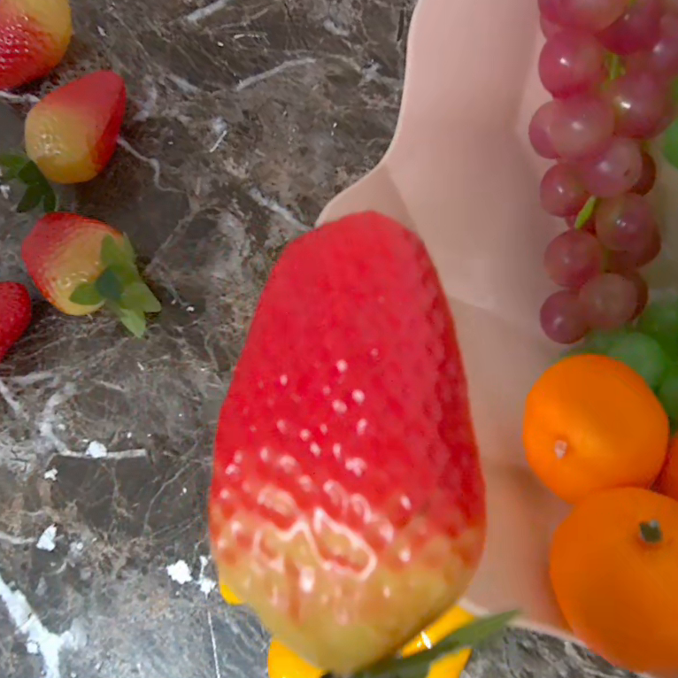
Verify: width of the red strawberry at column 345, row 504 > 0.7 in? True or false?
true
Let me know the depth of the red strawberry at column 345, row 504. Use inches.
around 2.8 in
